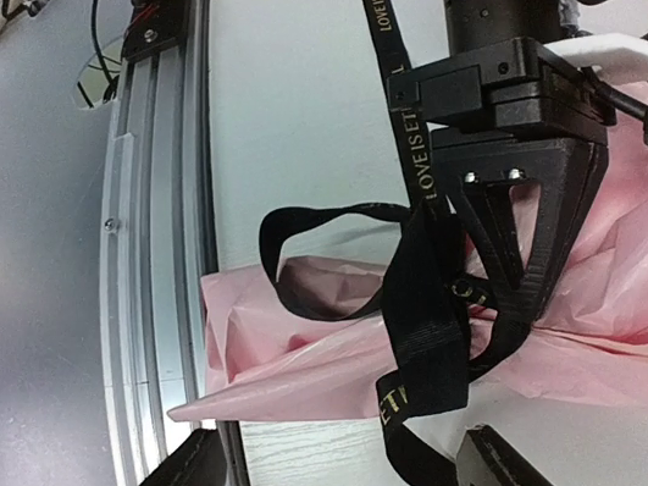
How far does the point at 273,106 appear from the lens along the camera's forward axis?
12.61 inches

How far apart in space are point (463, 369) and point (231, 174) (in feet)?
0.72

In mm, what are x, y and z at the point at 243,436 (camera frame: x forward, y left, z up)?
(245, 52, -122)

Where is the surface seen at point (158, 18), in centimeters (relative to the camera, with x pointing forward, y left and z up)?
(36.6, 17.1, 22.7)

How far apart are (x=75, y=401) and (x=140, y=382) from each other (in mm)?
67

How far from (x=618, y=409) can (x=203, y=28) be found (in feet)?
1.52

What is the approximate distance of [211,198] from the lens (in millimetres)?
303

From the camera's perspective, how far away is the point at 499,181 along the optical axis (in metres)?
0.16

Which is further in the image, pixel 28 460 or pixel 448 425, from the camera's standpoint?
pixel 28 460

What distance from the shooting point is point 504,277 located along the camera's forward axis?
0.16m

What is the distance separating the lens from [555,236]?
5.57 inches

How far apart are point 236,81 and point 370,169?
0.15m

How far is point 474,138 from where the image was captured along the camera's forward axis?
15.6cm

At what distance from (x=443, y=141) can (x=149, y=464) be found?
262mm

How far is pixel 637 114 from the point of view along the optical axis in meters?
0.12

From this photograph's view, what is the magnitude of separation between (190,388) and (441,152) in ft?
0.67

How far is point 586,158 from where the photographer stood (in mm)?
134

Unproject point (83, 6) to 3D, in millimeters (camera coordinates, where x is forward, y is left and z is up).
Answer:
(447, 331, 319)

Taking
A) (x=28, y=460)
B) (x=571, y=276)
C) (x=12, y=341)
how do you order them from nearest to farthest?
(x=571, y=276) → (x=28, y=460) → (x=12, y=341)

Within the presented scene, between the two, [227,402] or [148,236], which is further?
[148,236]

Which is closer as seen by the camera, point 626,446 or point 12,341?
point 626,446

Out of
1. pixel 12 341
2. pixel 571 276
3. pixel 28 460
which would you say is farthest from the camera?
pixel 12 341

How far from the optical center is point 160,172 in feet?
1.02
